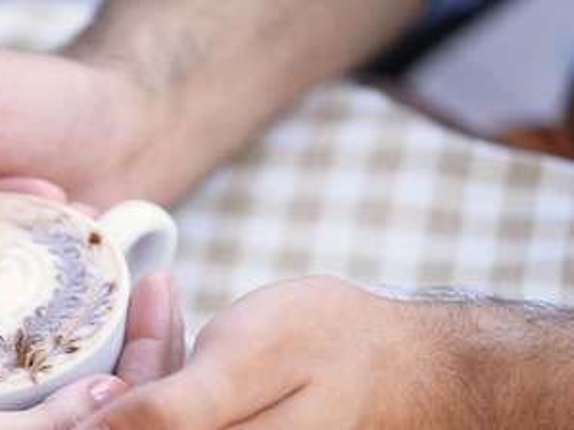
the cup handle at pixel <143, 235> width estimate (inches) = 1.0
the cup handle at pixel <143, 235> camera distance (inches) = 29.2
